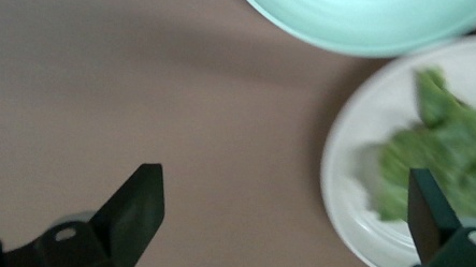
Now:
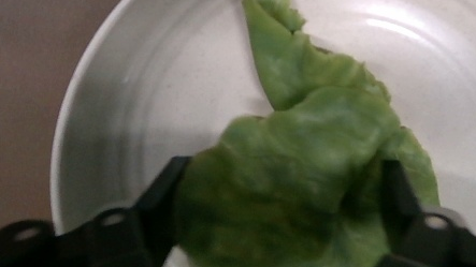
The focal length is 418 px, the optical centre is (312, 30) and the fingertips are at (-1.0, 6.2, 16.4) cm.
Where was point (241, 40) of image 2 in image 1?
[411, 89]
